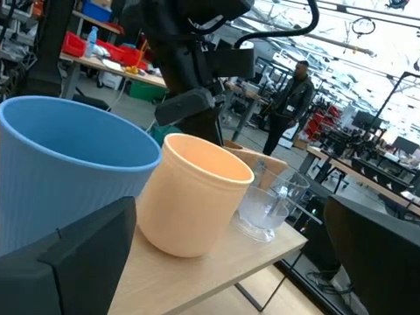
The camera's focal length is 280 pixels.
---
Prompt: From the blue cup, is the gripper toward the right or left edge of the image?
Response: right

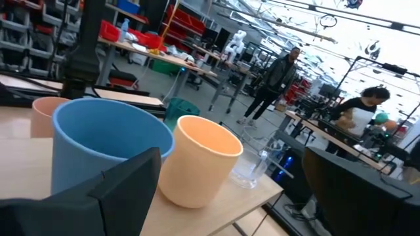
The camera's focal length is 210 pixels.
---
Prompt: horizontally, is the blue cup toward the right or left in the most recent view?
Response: left

